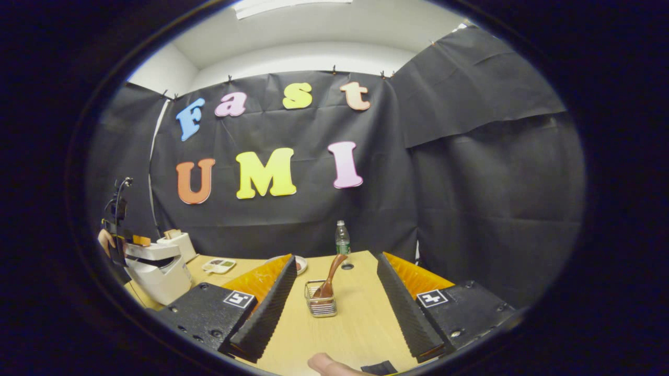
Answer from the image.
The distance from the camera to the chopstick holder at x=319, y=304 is 35 cm.
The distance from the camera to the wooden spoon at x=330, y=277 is 41 cm.
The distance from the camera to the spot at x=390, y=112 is 105 cm.
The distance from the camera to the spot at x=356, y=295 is 44 cm.
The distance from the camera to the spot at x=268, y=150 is 93 cm.
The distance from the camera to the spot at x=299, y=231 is 91 cm.
